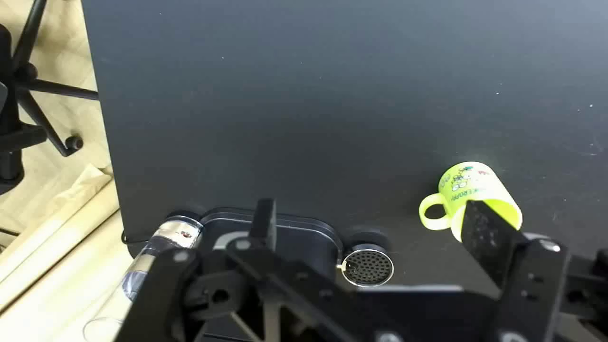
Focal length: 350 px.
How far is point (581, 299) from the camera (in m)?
0.113
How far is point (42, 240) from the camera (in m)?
1.101
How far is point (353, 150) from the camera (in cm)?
53.6
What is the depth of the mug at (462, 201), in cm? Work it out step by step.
Actual span ≈ 12.5 cm
Edges: (419, 211), (508, 192)
Span in pixels = √((508 − 419)² + (211 − 192)²) = 91 px
Depth = focal length × actual span / span in pixels = 350 × 12.5 / 91 = 48.1 cm
